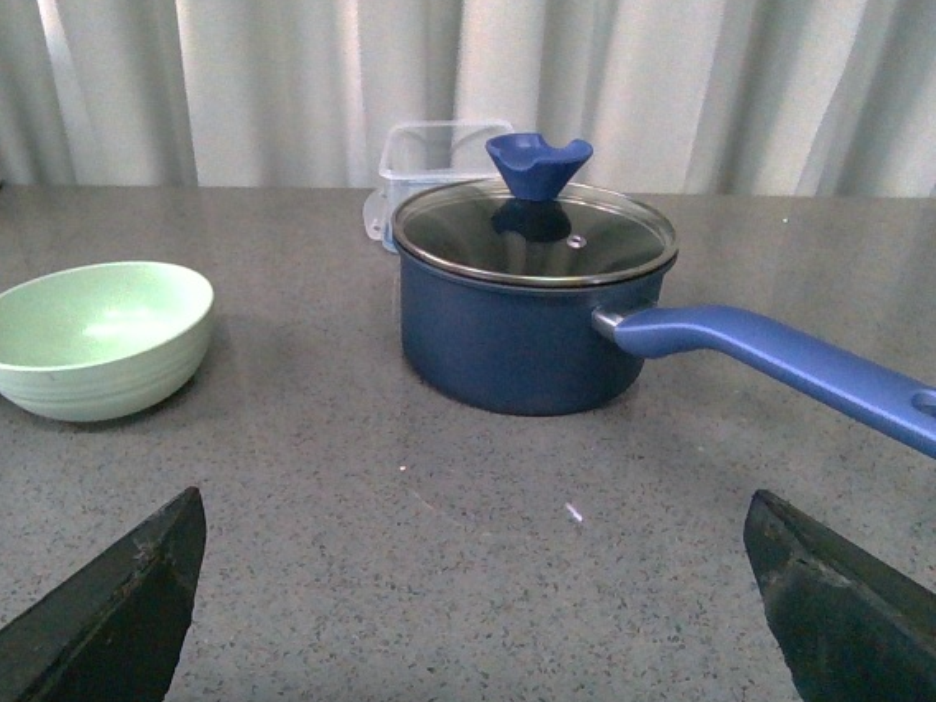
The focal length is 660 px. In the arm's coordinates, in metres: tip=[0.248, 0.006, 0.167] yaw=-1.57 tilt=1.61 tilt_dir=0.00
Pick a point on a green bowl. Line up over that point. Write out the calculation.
Green bowl: at (89, 335)
Spot straight below the gripper: below the picture
Error right in the picture ≈ -0.225 m
Error up in the picture ≈ 0.315 m
Picture right, in the arm's axes = (cos(yaw), sin(yaw)) = (cos(-1.57), sin(-1.57)) = (0.001, -1.000)
Picture up, in the arm's axes = (-sin(yaw), cos(yaw)) = (1.000, 0.001)
Move = error right × picture right + error up × picture up = -0.225 × (0.001, -1.000) + 0.315 × (1.000, 0.001) = (0.315, 0.225) m
New position = tip + move = (0.248, 0.006) + (0.315, 0.225) = (0.563, 0.231) m
Length of the move = √(0.315² + 0.225²) = 0.387 m
Already lined up (within 0.02 m)? 0.387 ≥ 0.02, so no
